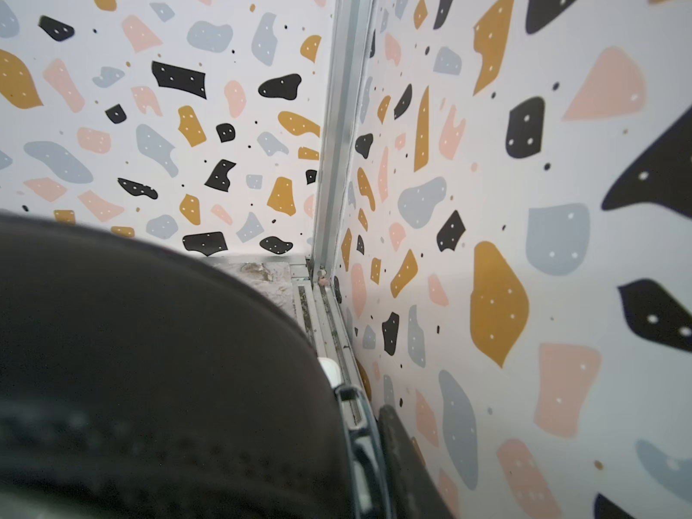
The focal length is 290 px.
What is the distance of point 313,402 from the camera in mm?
69

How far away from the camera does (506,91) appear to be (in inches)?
6.34

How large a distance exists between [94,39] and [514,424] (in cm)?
45.8

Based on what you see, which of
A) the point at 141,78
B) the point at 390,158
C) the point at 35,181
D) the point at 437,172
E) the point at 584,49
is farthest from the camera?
the point at 35,181

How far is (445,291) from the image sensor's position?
207 millimetres

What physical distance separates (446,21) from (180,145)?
30.7cm

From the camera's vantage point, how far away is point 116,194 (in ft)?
1.17

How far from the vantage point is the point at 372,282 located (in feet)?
1.06

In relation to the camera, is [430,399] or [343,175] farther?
[343,175]

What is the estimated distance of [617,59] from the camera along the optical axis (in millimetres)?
115

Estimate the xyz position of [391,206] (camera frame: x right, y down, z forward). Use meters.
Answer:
(0.043, -0.048, 0.281)

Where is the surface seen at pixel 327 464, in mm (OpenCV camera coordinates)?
(-4, 40, 61)

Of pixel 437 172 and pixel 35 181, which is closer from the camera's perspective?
pixel 437 172

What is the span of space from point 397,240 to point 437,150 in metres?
0.08

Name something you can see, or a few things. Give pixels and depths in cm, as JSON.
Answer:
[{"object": "metal buckle", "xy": [357, 422], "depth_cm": 8.5}]

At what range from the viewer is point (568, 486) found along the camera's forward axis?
0.422ft

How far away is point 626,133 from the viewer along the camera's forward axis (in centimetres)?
11.2

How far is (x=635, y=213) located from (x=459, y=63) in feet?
0.46
